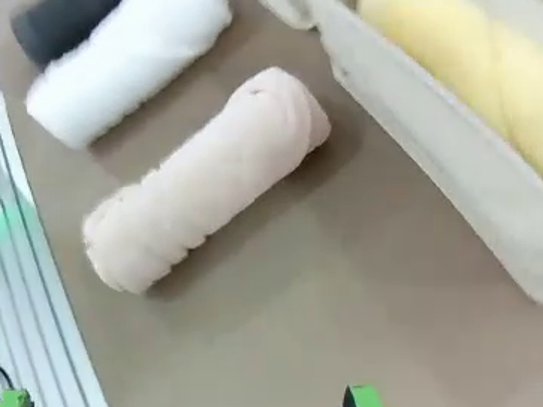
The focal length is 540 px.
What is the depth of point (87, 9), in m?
0.548
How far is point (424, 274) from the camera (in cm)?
35.8
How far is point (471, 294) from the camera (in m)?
0.338
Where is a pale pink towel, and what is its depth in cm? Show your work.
Position in the image: (145, 228)
Edge pixels: (96, 271), (308, 93)
Span in pixels = √((308 - 96)² + (271 - 93)²) = 277 px
Actual span ≈ 21.2 cm
Distance = focal length · actual span / span in pixels = 540 · 21.2 / 277 = 41.3 cm
